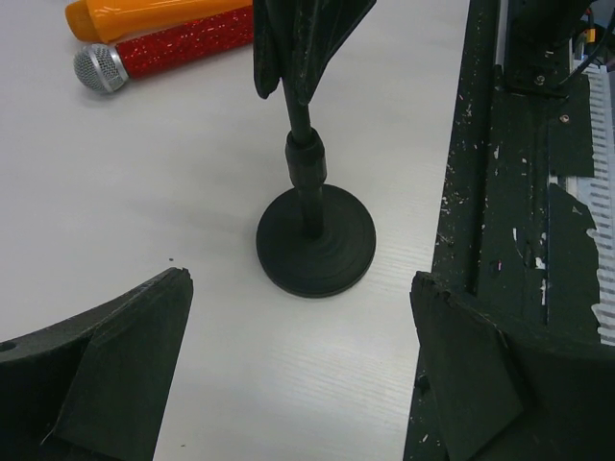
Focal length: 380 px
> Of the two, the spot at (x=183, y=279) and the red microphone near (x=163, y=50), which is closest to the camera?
The spot at (x=183, y=279), by the look of it.
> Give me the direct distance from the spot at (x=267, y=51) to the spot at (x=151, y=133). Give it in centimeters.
Straight line: 30 cm.
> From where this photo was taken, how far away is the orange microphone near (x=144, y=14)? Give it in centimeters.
Its depth is about 45 cm.
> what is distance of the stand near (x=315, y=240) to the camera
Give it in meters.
Roughly 0.34 m from the viewpoint.
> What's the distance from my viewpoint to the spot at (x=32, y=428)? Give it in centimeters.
It's about 6 cm away.
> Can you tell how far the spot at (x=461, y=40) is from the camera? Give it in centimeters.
I'd say 47 cm.
